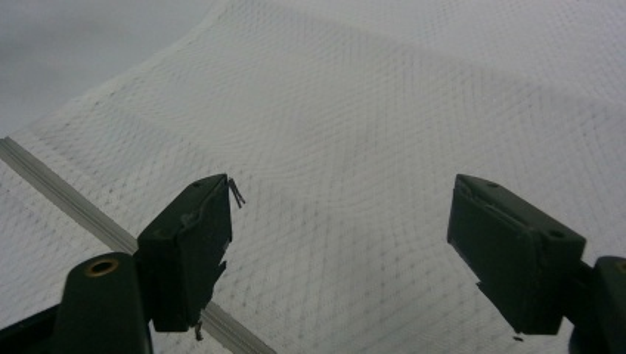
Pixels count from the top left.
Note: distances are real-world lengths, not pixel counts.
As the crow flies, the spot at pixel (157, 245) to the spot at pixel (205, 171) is 0.14 meters.
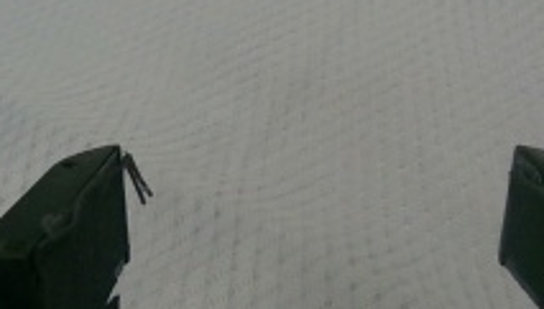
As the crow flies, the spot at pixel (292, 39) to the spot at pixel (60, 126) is 0.10 meters.
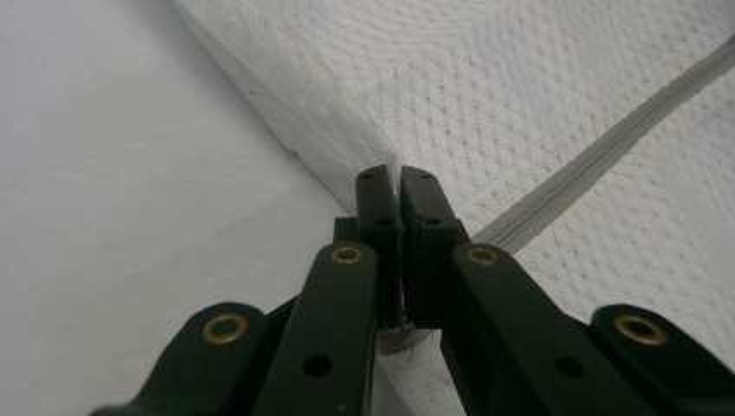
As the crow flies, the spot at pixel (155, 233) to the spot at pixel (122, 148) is 0.03 meters.
